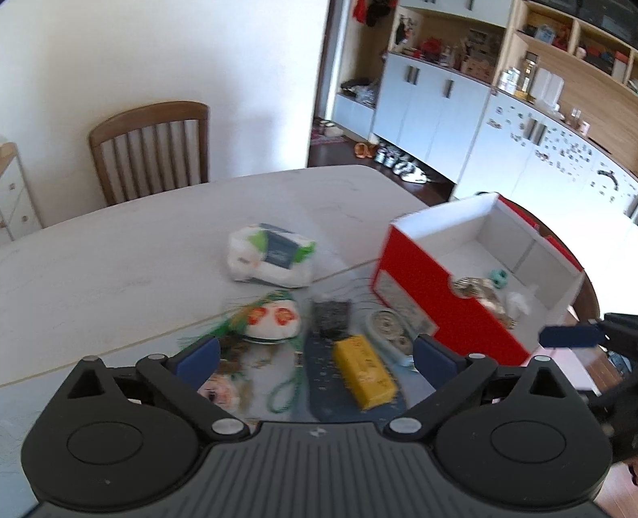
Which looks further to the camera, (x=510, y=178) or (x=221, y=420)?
(x=510, y=178)

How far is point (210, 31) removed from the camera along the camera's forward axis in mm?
808

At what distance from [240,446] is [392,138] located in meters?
2.70

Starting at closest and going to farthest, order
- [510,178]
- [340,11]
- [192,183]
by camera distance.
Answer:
[192,183], [510,178], [340,11]

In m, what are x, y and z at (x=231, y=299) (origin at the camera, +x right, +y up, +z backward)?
(-0.105, -0.049, -0.354)

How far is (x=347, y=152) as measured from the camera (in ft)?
8.66

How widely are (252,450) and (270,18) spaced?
128.9cm

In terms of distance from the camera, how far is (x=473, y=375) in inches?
3.18

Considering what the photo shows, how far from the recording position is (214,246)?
1.368 feet

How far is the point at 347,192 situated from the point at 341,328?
32.9 cm

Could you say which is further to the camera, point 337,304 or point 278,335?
point 337,304

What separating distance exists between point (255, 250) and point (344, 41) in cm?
297.9

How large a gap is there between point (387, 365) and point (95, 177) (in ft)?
3.90

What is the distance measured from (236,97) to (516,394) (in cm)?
126.9

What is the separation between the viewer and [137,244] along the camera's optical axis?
0.40 m

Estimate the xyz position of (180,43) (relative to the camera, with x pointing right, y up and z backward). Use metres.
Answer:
(-0.487, 0.766, -0.780)

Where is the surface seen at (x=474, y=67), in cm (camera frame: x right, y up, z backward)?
(115.7, 143.2, -168.9)

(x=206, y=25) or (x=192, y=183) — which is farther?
(x=192, y=183)

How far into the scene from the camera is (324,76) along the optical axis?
2754mm

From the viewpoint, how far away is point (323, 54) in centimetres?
260.7

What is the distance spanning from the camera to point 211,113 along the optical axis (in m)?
1.05

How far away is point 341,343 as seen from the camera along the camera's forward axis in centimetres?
29.7

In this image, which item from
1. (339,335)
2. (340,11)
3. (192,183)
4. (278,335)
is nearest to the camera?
(278,335)
